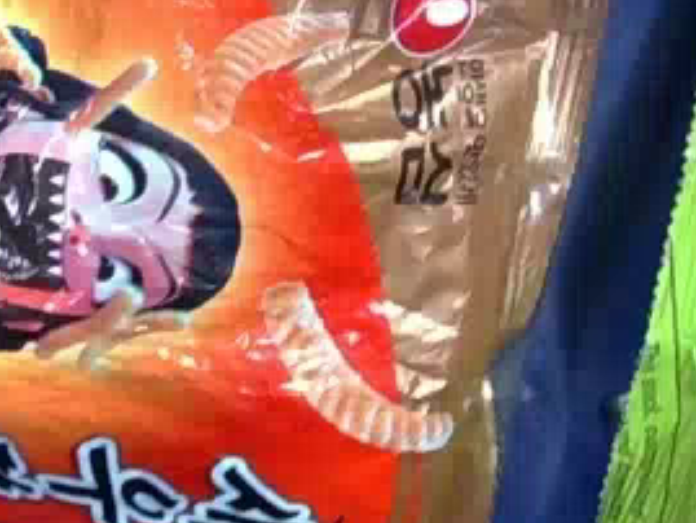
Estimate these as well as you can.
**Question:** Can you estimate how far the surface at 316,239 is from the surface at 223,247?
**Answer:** The distance is about 0.017 meters.

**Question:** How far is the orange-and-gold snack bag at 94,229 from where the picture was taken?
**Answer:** Estimated at 0.185 meters.

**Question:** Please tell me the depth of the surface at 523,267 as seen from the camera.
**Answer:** I'd estimate 0.199 meters.

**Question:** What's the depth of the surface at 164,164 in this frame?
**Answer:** Estimated at 0.181 meters.

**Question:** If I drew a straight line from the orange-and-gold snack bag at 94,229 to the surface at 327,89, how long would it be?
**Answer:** Looks like 0.050 meters.

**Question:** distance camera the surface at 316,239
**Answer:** It's about 0.187 meters away.

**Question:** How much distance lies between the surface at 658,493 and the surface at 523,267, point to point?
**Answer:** That's roughly 0.051 meters.

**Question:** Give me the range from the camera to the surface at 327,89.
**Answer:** Estimated at 0.180 meters.

